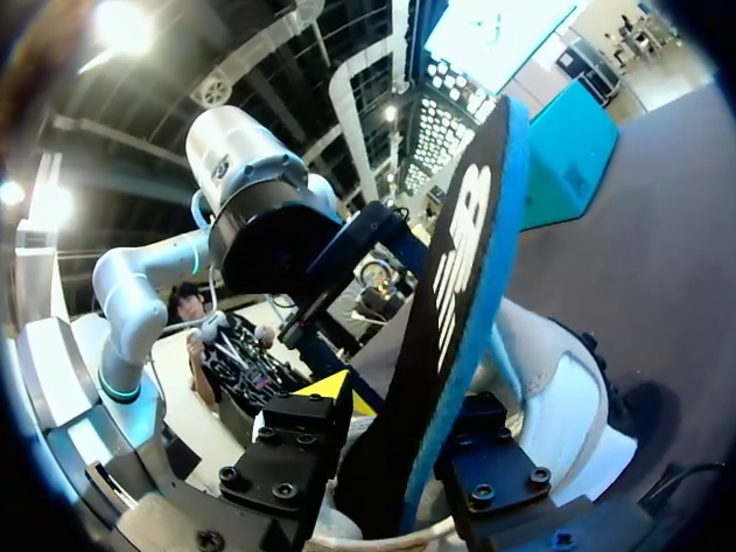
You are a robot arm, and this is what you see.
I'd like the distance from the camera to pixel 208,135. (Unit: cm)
19 cm
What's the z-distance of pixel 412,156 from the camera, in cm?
672 cm
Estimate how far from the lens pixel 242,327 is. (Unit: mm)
1198 mm
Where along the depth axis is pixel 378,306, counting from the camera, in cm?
268 cm
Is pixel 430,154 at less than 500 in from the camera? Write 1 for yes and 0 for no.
1
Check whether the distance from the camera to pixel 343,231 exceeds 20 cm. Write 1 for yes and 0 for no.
0
